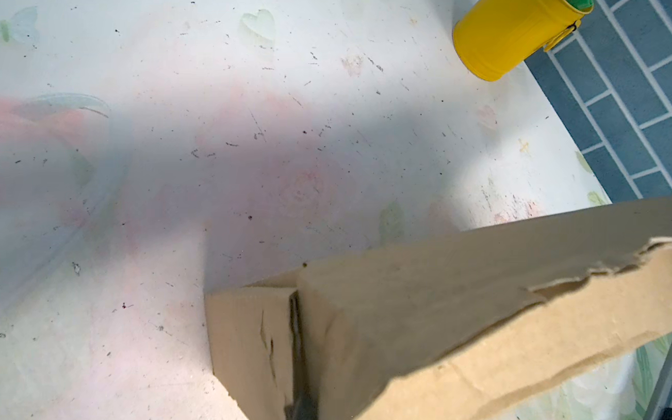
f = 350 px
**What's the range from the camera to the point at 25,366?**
Around 7.4 in

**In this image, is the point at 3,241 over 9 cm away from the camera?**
Yes

